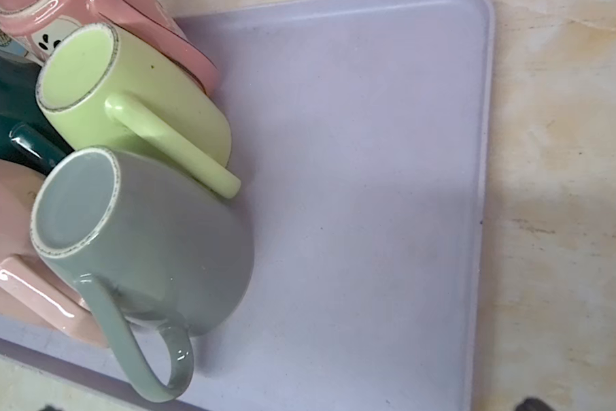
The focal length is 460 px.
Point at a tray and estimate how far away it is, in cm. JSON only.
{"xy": [331, 380], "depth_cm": 23.4}
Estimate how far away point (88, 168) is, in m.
0.221
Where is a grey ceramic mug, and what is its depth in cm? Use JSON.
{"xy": [132, 233], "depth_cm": 20.7}
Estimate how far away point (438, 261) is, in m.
0.238
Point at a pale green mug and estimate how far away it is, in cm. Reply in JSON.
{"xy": [118, 96], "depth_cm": 24.4}
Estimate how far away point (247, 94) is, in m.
0.340
